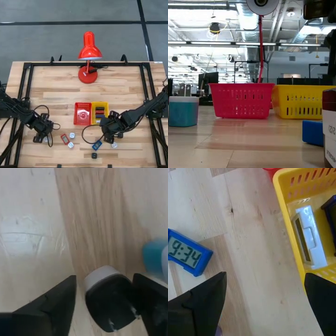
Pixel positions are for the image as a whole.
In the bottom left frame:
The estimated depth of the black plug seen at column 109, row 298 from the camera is 8.5 cm.
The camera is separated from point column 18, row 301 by 11.9 cm.
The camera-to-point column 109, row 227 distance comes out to 11.9 cm.
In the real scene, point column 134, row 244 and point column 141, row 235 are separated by 0.9 cm, point to point.
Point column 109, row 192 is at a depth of 11.6 cm.
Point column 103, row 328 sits 8.7 cm from the camera.
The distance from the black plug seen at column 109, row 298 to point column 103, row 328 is 1.8 cm.
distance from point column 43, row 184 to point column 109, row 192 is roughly 5.0 cm
